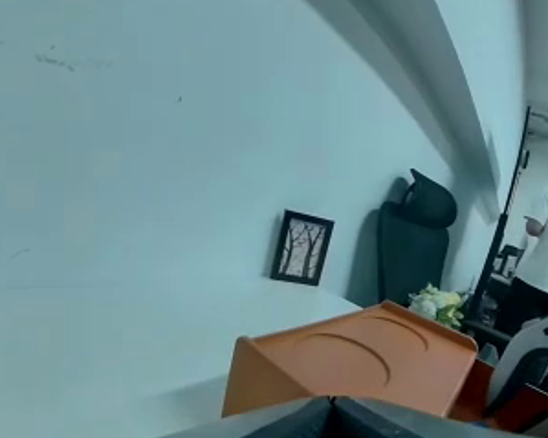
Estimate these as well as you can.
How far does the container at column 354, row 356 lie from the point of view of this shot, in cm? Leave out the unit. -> 21.8
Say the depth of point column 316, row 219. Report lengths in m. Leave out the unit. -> 0.623
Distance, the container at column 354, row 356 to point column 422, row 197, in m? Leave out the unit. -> 0.859
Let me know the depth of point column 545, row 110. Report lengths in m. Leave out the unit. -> 2.783
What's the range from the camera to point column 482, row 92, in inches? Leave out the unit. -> 43.0
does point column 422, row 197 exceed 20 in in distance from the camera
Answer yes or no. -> yes
